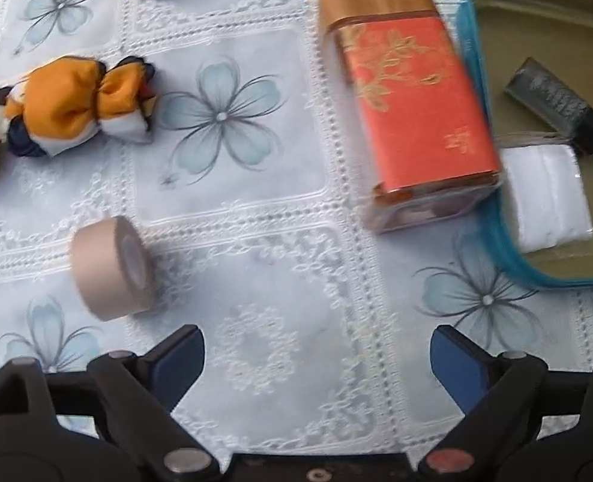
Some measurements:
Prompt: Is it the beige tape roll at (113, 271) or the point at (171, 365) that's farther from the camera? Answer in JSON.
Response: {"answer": "beige tape roll at (113, 271)"}

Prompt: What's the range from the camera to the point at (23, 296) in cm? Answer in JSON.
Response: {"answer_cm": 24.3}

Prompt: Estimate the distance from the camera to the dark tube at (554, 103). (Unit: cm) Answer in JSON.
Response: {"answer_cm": 23.2}

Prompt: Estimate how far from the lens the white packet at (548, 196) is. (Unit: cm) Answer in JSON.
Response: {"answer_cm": 22.0}

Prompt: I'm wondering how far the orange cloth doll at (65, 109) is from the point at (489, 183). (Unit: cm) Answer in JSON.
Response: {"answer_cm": 22.8}

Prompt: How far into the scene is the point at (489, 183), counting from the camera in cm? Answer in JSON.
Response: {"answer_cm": 18.9}

